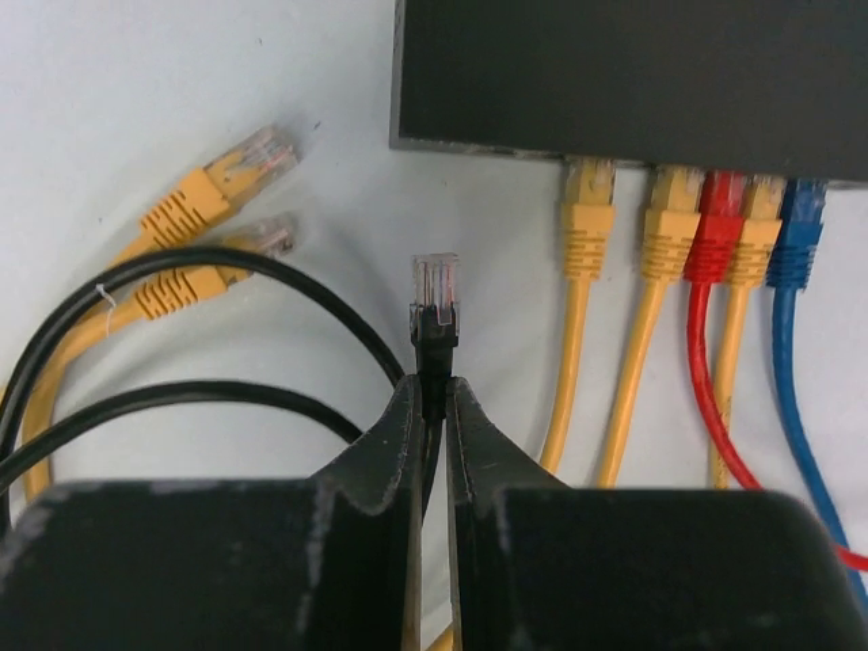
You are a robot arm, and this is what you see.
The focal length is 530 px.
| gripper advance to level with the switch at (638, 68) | 59 millimetres |
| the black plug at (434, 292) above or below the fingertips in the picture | Above |
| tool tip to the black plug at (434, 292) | 30 millimetres |
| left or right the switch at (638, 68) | Right |
